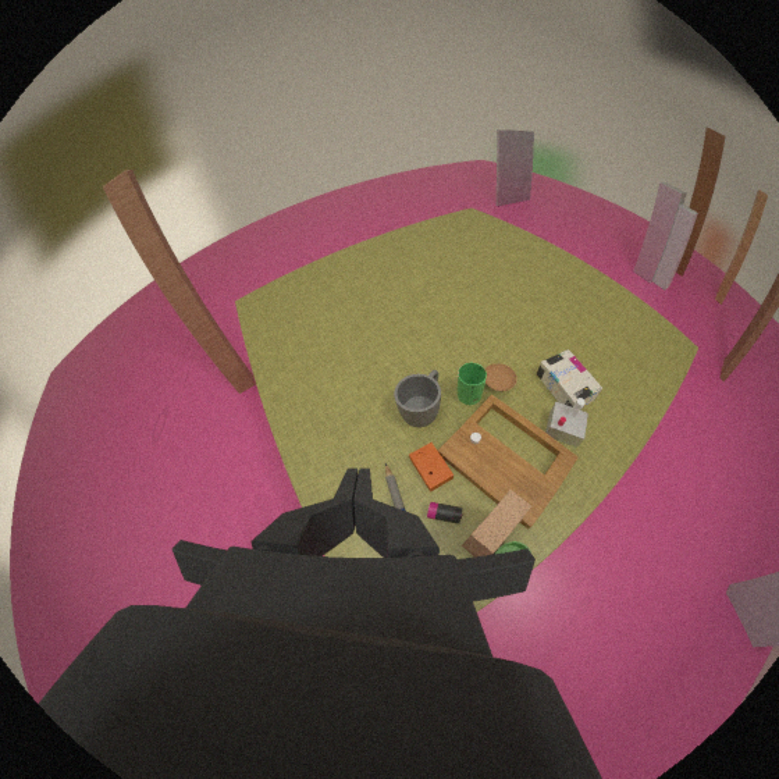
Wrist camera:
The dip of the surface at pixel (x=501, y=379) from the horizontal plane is 1 degree.
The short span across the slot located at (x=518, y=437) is 5.3 cm.
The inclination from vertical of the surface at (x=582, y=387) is 90 degrees.
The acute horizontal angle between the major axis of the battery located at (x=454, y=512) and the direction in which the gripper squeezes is 17 degrees.
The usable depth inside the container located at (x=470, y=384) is 6.2 cm.
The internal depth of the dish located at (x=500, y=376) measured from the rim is 0.9 cm.
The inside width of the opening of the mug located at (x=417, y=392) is 6.8 cm.
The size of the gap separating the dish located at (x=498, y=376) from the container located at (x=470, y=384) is 1.3 cm.
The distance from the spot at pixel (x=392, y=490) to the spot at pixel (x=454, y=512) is 10.2 cm.
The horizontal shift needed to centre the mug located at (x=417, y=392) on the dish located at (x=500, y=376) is 17.2 cm.
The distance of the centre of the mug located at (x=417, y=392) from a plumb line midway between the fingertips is 24.4 cm.
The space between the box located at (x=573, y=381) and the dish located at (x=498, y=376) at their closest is 4.9 cm.
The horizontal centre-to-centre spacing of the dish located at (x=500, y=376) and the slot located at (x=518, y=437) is 13.5 cm.
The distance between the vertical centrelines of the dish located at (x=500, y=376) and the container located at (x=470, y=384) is 7.1 cm.
